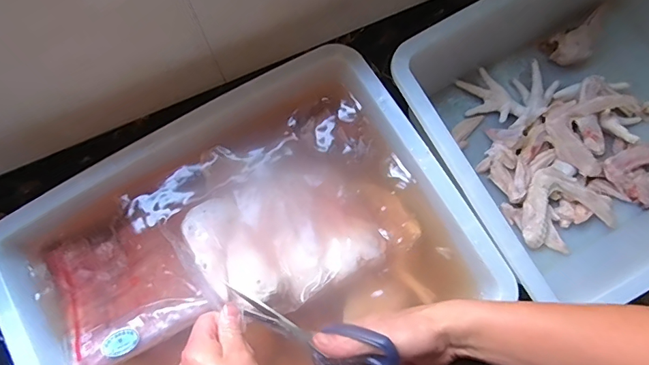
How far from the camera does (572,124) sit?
62.7 cm

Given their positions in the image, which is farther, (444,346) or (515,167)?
(515,167)

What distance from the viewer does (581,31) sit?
656 mm

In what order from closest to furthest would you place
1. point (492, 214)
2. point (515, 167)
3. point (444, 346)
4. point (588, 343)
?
point (588, 343) → point (444, 346) → point (492, 214) → point (515, 167)

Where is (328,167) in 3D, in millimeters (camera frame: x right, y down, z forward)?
(5, -20, 563)

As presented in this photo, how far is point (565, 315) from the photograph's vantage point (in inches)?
14.18

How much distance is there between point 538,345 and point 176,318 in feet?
1.24

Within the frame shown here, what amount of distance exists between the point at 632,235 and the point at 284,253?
0.48 m

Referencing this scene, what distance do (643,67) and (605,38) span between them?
74 mm

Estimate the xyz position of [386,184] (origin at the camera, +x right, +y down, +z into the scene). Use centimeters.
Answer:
(8.0, 0.3, 56.6)

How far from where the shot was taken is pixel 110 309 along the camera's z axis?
0.51 meters

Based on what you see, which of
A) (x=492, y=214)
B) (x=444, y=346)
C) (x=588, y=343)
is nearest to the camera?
(x=588, y=343)

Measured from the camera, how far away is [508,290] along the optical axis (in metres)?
0.48

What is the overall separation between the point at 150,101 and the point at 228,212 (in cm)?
18.8

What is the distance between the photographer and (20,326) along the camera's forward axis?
0.46 m

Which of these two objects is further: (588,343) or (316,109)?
(316,109)

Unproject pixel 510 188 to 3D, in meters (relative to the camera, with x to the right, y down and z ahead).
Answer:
(0.260, 0.009, 0.618)

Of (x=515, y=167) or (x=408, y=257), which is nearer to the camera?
(x=408, y=257)

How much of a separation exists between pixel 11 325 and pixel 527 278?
54.1 centimetres

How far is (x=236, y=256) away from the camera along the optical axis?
491 millimetres

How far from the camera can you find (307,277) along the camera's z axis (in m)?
0.50

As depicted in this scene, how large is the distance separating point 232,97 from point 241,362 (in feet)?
1.00

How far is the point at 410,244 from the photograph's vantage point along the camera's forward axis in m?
0.54
